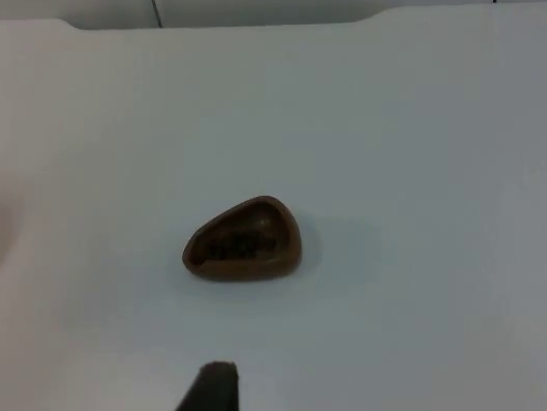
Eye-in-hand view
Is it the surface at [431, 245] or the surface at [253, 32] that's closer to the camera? The surface at [431, 245], it seems.
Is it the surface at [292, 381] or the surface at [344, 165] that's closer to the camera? The surface at [292, 381], it seems.
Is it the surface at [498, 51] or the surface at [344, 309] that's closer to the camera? The surface at [344, 309], it seems.
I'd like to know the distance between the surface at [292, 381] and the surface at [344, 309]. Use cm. Somewhere around 7.0 cm.
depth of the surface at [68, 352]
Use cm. It's roughly 46.9 cm from the lens.
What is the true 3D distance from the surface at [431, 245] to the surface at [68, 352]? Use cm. It's about 29.0 cm.
